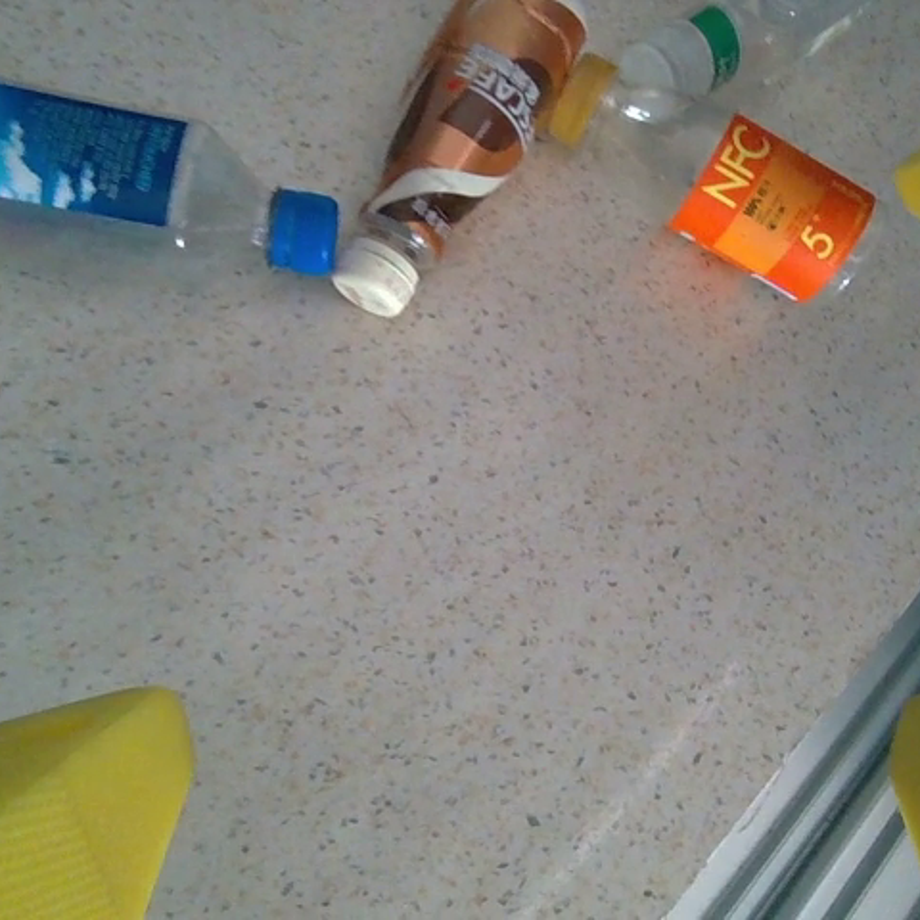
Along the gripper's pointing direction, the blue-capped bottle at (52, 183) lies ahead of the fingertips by 18.7 cm.
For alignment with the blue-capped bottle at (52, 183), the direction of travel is left.
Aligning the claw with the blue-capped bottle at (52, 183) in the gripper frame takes 16.1 cm left and 4.3 cm up.
